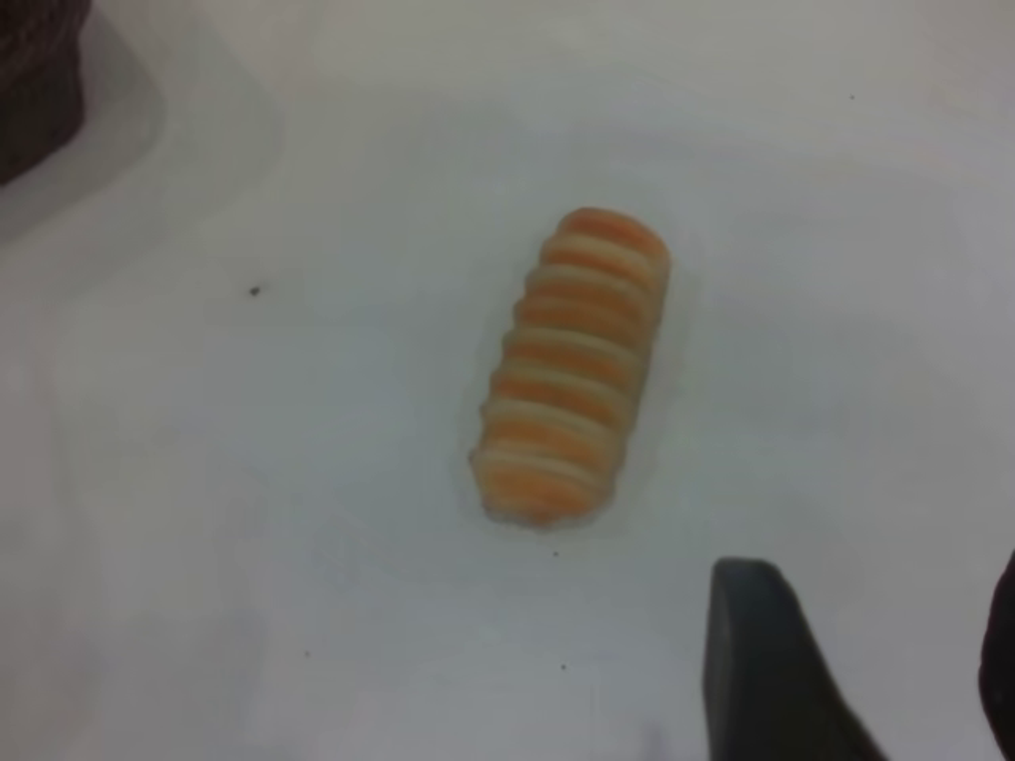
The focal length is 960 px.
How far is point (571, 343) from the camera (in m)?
0.399
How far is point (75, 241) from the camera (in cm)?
47.1
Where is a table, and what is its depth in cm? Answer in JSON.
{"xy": [317, 555], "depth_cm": 41.1}
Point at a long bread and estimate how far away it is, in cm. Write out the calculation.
Position in the image: (571, 389)
Opposite edges: (501, 350), (644, 387)
Apparent size = √((644 - 501)² + (387 - 350)²) = 148 px
True size ≈ 6.3 cm
Distance = focal length · true size / apparent size = 960 · 6.3 / 148 = 40.9 cm
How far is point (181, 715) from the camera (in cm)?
38.8
